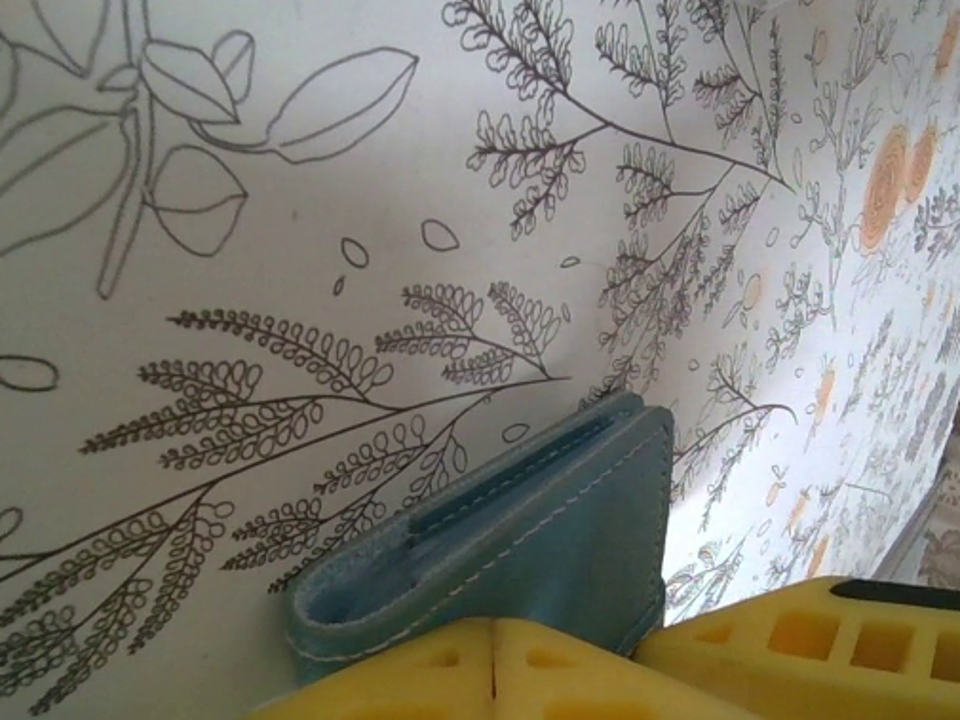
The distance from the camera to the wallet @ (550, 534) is 4 inches.
